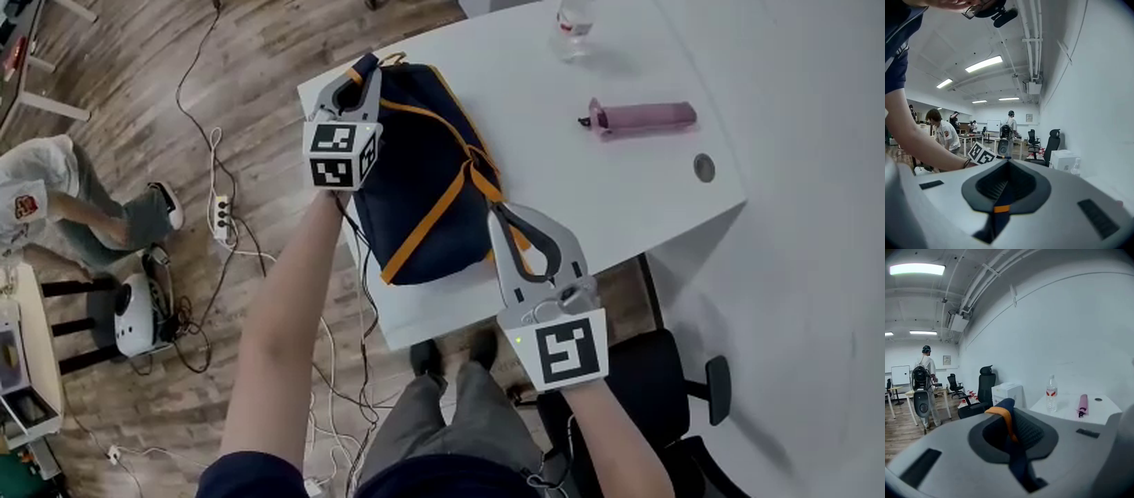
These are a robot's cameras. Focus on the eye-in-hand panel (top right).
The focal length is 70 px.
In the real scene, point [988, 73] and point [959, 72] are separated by 4.8 ft, point to point.
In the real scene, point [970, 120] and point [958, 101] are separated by 5.9 ft, point to point.
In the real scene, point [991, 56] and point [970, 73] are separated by 4.7 ft, point to point.
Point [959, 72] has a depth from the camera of 8.5 ft.
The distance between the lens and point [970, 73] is 8.9 ft.
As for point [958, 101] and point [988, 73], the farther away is point [958, 101].
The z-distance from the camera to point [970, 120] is 18.7 ft.
